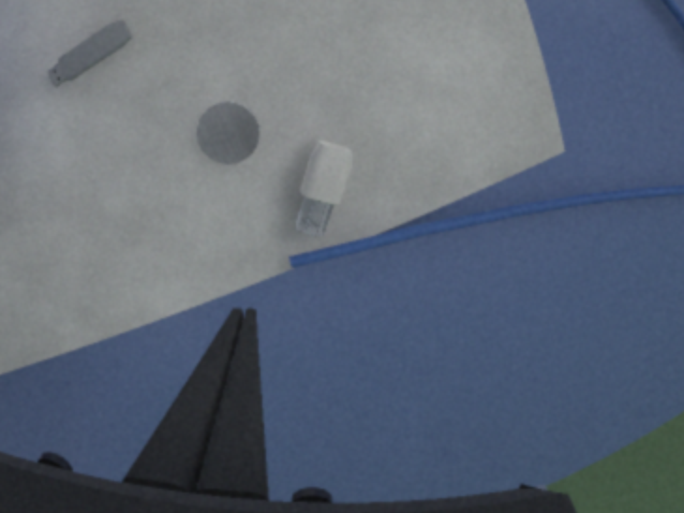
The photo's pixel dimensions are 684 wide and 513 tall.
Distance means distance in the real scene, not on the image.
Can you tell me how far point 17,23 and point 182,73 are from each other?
0.079 meters

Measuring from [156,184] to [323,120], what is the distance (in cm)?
7.4

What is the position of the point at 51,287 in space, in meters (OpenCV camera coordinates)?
(-0.139, 0.019, 0.195)

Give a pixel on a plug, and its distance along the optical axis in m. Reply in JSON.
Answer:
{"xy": [323, 186], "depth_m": 0.179}

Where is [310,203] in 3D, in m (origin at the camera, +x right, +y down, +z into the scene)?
(-0.013, -0.021, 0.185)

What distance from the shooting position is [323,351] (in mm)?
232

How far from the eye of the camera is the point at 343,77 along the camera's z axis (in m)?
0.175

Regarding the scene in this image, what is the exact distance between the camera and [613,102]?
0.198m

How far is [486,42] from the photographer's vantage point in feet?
0.576

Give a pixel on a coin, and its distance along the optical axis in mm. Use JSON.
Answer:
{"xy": [227, 133], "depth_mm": 176}

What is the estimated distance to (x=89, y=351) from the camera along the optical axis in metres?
0.215

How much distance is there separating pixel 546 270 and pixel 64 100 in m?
0.245

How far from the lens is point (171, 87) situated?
0.166 metres

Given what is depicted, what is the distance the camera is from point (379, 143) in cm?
18.8

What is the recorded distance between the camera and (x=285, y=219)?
197 millimetres

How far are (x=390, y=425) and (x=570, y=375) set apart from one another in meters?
0.120
